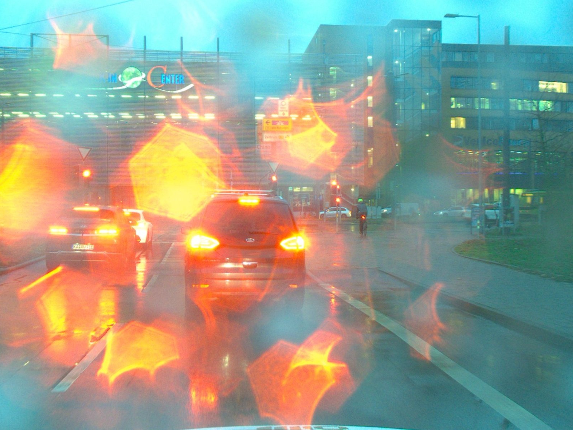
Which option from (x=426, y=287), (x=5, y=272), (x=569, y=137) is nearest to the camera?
(x=569, y=137)

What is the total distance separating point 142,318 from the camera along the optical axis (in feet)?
25.9

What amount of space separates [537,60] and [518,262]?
662 cm

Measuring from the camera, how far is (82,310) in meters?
13.6

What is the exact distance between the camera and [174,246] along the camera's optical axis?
314 inches

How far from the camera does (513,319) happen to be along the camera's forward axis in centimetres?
831

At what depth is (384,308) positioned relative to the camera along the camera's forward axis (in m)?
9.21

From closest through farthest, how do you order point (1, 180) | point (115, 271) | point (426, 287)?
1. point (426, 287)
2. point (115, 271)
3. point (1, 180)

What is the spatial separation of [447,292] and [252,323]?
4420 millimetres

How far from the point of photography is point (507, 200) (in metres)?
30.8

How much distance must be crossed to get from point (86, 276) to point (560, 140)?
10447 mm

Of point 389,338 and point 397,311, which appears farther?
point 397,311

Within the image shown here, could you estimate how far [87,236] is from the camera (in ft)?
45.2

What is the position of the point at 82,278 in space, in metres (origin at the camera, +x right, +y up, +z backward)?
(-4.86, -1.44, -13.68)

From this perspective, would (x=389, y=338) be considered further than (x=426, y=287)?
No

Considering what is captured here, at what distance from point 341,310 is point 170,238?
2.60 m

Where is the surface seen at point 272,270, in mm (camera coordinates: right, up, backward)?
(-196, -746, -8124)

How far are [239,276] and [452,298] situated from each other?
14.1ft

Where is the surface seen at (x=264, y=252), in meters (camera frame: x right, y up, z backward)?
(-0.30, -0.50, -8.07)

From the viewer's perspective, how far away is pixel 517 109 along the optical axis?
20.5 metres

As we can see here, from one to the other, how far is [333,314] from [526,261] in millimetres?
8189

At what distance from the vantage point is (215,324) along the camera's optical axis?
7894mm

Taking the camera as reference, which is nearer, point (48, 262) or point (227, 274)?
point (227, 274)
